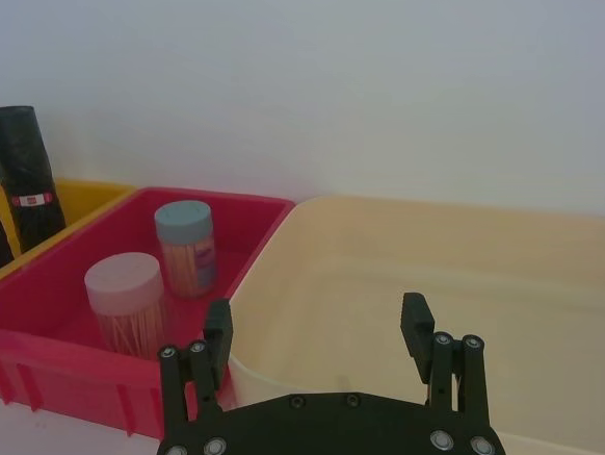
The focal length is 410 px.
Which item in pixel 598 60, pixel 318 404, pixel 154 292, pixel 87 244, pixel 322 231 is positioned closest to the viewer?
pixel 318 404

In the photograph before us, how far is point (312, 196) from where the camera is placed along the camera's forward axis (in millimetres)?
422

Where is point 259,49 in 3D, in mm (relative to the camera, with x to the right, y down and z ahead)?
(-40, -164, 372)

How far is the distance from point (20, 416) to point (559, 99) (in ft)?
1.51

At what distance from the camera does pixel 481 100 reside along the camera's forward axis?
343mm

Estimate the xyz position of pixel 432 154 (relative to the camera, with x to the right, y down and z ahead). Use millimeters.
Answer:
(120, -67, 375)

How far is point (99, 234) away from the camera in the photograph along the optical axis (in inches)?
14.55

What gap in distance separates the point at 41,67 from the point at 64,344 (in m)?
0.35

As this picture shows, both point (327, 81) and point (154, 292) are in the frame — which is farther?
point (327, 81)

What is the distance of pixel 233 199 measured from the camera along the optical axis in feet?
1.34

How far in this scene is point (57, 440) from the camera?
0.26m

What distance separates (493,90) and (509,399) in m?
0.24

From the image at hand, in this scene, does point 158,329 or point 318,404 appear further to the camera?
point 158,329

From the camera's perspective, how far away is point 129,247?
408 millimetres

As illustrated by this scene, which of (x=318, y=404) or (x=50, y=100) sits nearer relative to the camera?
(x=318, y=404)

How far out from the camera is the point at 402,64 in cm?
34.5

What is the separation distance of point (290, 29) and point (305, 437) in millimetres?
342

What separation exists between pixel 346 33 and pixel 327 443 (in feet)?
1.08

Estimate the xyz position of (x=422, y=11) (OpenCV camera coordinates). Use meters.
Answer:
(0.096, -0.173, 0.322)

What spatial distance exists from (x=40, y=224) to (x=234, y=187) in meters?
0.20

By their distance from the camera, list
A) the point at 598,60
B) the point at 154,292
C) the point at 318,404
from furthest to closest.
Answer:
the point at 598,60
the point at 154,292
the point at 318,404

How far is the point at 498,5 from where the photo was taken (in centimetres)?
30.6

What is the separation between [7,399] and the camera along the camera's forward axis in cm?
27.4
